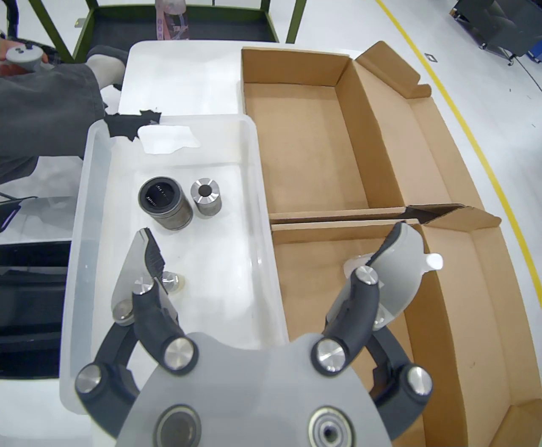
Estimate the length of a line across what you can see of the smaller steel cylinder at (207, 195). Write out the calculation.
Physical size ≈ 3.5 cm
Opposite edges: (194, 202), (219, 191)
Size in pixels = √((219 − 194)² + (202 − 191)²) = 27 px
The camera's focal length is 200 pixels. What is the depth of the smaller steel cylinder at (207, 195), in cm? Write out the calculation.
Depth = focal length × physical size ÷ size in pixels = 200 × 3.5 ÷ 27 = 25.9 cm
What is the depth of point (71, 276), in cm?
17.6
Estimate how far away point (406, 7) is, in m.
2.042
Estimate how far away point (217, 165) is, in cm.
33.6
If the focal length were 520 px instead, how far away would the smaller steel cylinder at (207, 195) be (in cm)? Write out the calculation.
Depth = focal length × physical size ÷ size in pixels = 520 × 3.5 ÷ 27 = 67.4 cm
